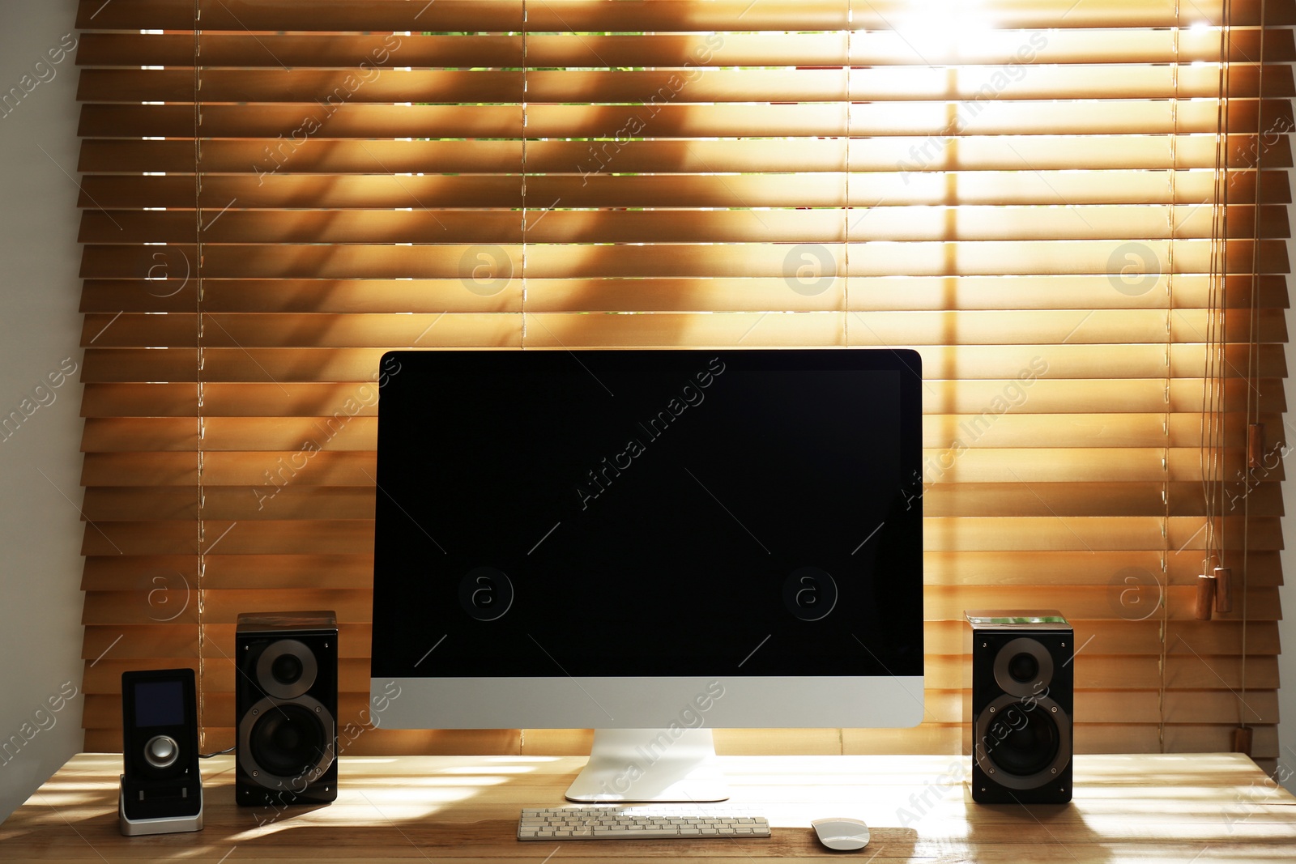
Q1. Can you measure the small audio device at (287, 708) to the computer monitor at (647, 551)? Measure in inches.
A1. 18.0

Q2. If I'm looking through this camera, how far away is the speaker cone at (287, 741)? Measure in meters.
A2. 1.446

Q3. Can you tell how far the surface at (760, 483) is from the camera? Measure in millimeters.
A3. 1454

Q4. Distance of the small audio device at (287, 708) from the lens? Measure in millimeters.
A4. 1434

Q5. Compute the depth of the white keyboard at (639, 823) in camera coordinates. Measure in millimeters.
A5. 1365

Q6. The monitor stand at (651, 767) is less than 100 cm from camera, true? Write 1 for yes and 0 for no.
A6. 0

